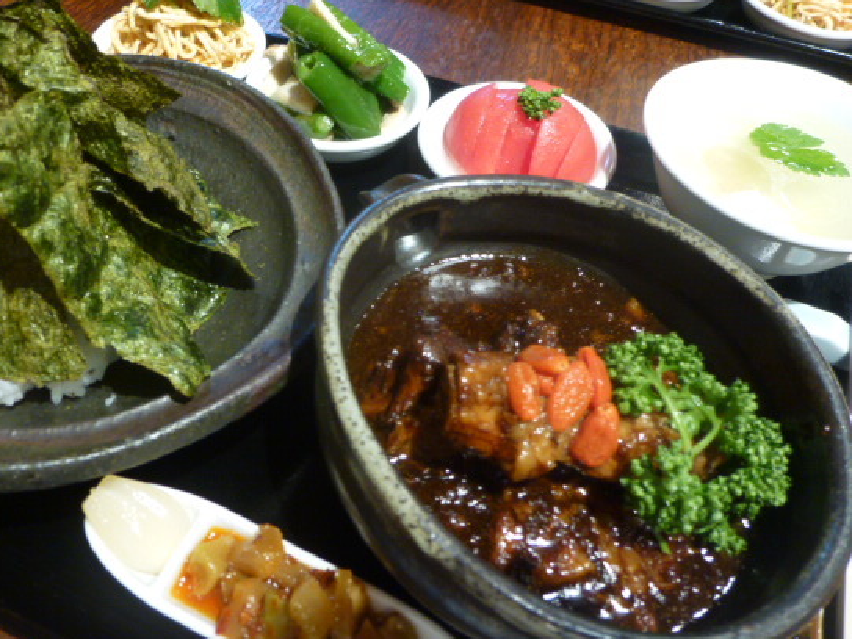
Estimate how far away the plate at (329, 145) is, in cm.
36.8
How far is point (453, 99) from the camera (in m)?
0.335
